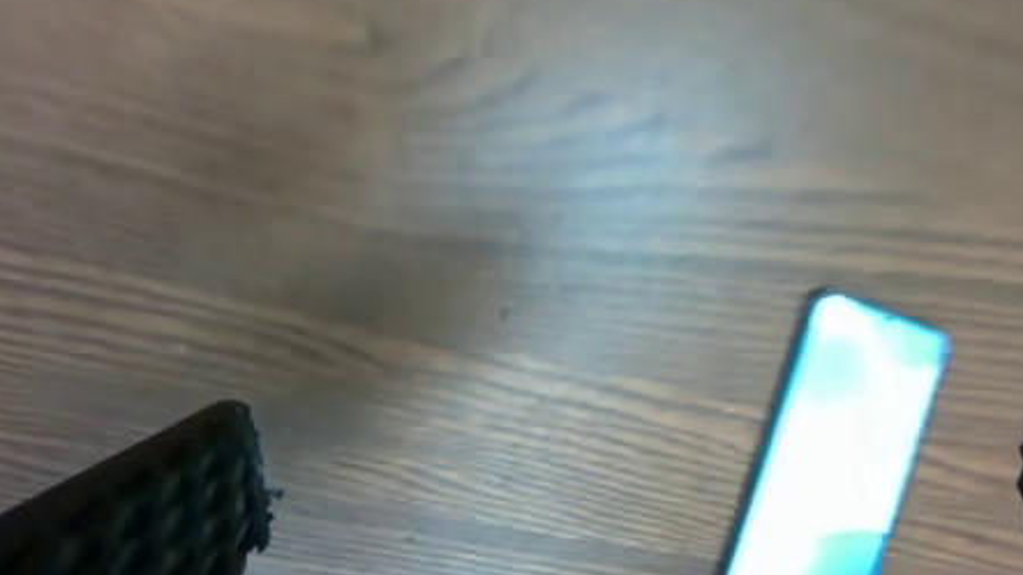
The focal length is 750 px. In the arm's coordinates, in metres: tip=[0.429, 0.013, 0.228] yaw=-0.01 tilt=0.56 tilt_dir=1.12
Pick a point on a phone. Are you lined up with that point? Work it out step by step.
Phone: pixel (862, 375)
Spot straight below the gripper: (479, 281)
Error right in the image ≈ 0.179 m
Error up in the image ≈ -0.046 m
Image right, in the arm's axes = (cos(yaw), sin(yaw)) = (cos(-0.01), sin(-0.01)) = (1.000, -0.010)
Image up, in the arm's axes = (-sin(yaw), cos(yaw)) = (0.010, 1.000)
Move = error right * image right + error up * image up = 0.179 * (1.000, -0.010) + (-0.046) * (0.010, 1.000) = (0.179, -0.048) m
Target = tip + move = (0.429, 0.013) + (0.179, -0.048) = (0.608, -0.035) m
Distance to move = sqrt(0.179^2 + (-0.048)^2) = 0.185 m
Lined up (within 0.02 m)? 0.185 >= 0.02, so no
